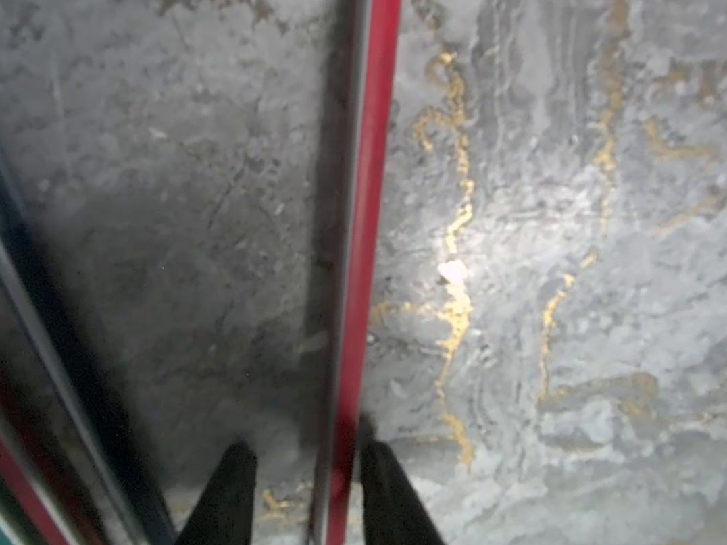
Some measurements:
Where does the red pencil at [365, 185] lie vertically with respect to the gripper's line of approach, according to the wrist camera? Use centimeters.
5.9 centimetres up.
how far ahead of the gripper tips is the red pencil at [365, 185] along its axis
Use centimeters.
0.7 centimetres.
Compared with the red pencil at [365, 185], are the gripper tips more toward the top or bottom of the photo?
Bottom.
